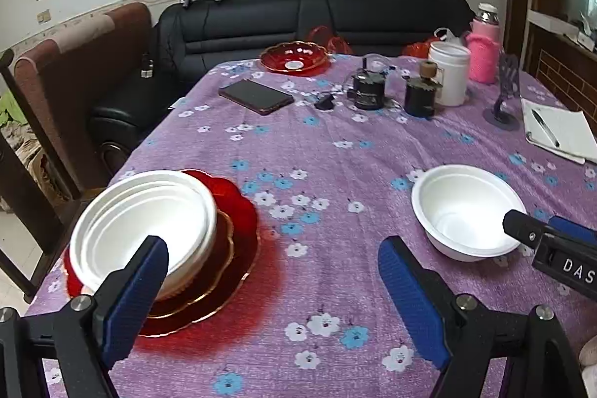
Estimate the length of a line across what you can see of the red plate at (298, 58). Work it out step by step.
Real size ≈ 16.6 cm
Edges: (260, 58), (327, 58)
Size in the image = 327 − 260 = 67 px
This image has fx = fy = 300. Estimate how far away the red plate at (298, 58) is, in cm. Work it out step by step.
Depth = focal length × real size ÷ size in the image = 300 × 16.6 ÷ 67 = 74.3 cm
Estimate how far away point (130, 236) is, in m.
0.28
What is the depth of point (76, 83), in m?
1.16
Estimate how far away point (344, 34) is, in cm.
144.0
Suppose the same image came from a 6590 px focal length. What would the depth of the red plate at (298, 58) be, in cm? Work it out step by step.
Depth = focal length × real size ÷ size in the image = 6590 × 16.6 ÷ 67 = 1632.7 cm
